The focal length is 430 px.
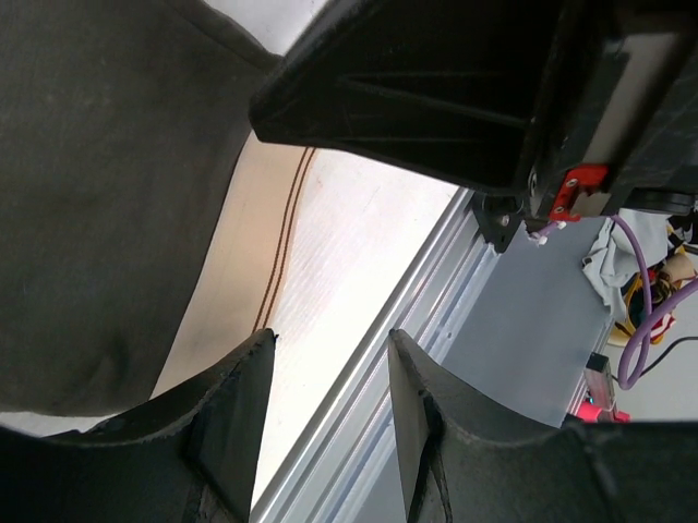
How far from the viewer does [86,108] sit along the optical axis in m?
0.13

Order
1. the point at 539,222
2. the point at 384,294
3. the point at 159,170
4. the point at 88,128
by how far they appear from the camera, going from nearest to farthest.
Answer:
the point at 88,128
the point at 159,170
the point at 384,294
the point at 539,222

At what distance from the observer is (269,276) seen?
0.695 feet

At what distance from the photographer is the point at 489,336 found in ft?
1.31

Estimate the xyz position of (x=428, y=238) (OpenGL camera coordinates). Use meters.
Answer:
(0.051, 0.019, -0.305)

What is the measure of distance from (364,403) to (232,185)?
6.92 inches

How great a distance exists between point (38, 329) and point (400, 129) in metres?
0.14

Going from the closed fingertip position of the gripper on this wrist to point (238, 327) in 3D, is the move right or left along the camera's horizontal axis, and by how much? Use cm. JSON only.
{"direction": "left", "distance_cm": 4.9}

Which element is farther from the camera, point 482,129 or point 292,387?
point 292,387

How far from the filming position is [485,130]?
0.10 metres

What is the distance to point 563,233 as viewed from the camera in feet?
1.60

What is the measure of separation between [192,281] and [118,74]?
0.08 meters

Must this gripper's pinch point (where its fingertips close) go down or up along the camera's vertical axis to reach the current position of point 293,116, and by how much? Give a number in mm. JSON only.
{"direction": "up", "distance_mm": 66}

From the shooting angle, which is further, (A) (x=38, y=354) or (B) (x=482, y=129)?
(A) (x=38, y=354)

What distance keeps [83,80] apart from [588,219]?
56.6 cm

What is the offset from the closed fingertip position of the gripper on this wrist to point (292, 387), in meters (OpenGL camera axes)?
(-0.028, -0.045, -0.091)

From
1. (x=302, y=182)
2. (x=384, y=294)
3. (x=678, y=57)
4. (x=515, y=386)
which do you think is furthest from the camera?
(x=515, y=386)

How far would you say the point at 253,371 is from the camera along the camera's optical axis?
0.377ft

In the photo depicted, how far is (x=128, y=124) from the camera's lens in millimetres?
145

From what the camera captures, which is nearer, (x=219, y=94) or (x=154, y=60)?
(x=154, y=60)

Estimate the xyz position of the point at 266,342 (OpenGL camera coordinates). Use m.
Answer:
(-0.028, -0.024, -0.133)

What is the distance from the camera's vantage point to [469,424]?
7.2 cm

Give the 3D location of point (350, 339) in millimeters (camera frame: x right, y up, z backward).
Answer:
(-3, -47, -267)

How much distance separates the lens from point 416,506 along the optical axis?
0.312 ft

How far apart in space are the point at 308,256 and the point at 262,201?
0.04 metres

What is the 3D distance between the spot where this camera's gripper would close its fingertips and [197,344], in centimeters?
7.7

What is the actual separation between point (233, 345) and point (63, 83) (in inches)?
4.95
